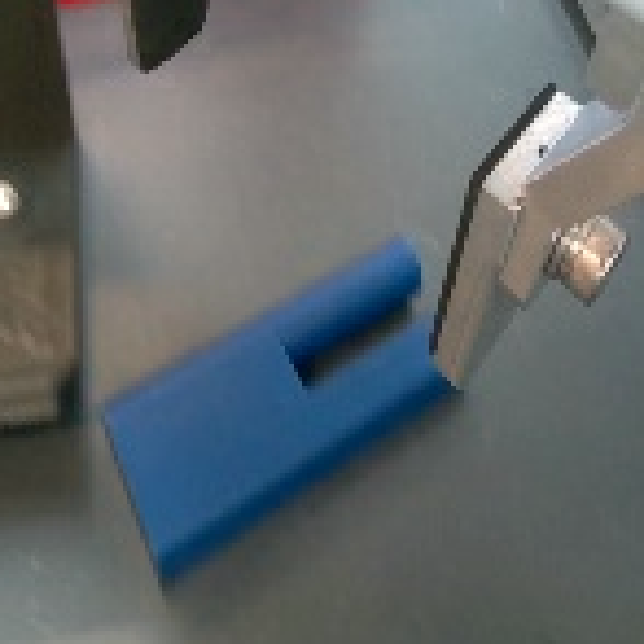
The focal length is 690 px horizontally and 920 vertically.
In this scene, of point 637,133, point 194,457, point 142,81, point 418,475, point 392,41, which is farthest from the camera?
point 392,41

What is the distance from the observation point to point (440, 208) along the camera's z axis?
24.3cm

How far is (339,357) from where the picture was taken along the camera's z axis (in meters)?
0.209

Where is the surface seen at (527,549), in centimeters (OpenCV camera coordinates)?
(5.5, 4.6, 19.0)

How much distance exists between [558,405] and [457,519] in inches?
1.78

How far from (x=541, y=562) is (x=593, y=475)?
2.8 cm

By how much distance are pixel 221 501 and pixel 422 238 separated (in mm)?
105

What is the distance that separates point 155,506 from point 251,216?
0.091 metres

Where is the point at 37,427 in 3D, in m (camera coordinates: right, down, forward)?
(-0.080, 0.022, 0.187)

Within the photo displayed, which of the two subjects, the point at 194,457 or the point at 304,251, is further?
the point at 304,251

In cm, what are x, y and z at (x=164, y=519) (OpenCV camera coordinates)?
(-3.8, 3.6, 16.5)

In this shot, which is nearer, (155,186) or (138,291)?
(138,291)

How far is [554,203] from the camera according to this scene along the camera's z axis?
0.340 ft

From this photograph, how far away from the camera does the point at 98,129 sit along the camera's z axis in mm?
241

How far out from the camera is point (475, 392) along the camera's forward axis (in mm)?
210

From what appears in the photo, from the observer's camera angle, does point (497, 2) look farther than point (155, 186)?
Yes

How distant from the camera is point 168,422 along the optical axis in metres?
0.176

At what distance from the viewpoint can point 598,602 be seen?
186mm

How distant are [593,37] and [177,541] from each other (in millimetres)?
233

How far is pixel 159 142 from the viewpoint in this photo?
0.242 m

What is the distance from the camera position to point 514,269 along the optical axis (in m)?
0.113

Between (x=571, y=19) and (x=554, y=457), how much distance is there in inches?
6.58

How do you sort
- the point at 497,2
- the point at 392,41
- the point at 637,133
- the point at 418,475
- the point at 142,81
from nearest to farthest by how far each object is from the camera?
1. the point at 637,133
2. the point at 418,475
3. the point at 142,81
4. the point at 392,41
5. the point at 497,2
